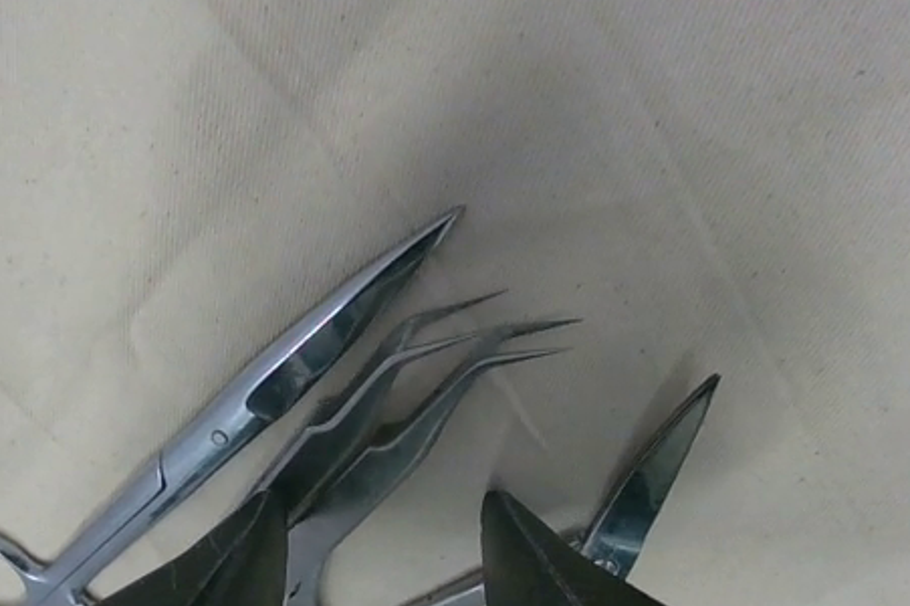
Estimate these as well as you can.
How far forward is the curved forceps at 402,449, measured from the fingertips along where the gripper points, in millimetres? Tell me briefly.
Something like 5 mm.
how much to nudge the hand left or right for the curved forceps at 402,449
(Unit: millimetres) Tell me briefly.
3 mm right, approximately.
